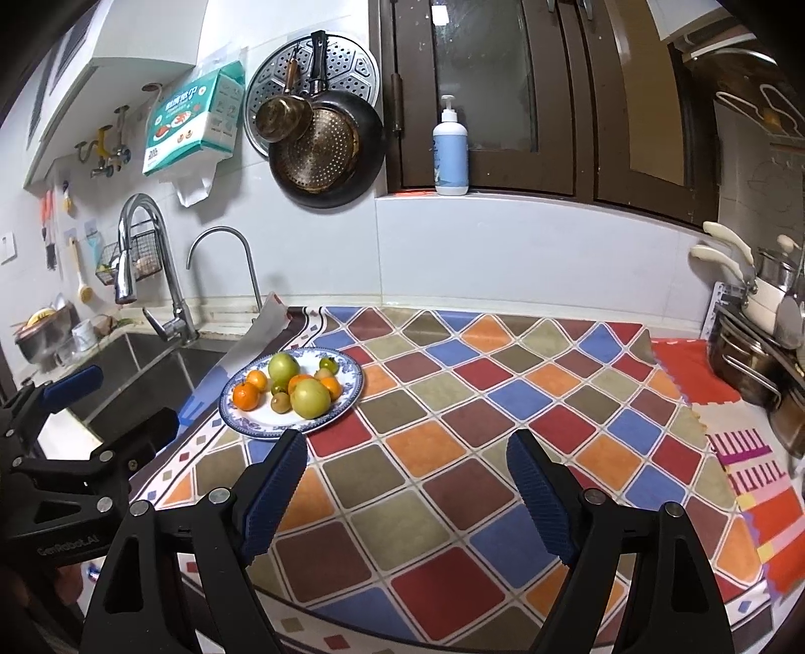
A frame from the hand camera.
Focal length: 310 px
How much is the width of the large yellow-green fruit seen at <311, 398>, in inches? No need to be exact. around 2 in
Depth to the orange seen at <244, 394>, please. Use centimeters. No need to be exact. around 38 cm
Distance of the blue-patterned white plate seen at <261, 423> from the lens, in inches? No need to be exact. around 14 in
